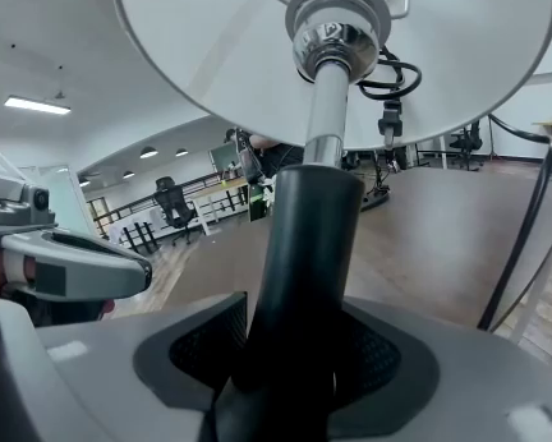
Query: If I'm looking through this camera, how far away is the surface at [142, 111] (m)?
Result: Maybe 2.990 metres.
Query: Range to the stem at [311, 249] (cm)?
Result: Looks like 7.4 centimetres.
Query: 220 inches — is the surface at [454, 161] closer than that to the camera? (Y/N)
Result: Y
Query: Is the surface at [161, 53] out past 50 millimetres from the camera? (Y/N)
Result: Y
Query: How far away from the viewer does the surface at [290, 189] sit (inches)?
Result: That's 2.9 inches.
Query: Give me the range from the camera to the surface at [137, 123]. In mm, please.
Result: Its depth is about 3081 millimetres.
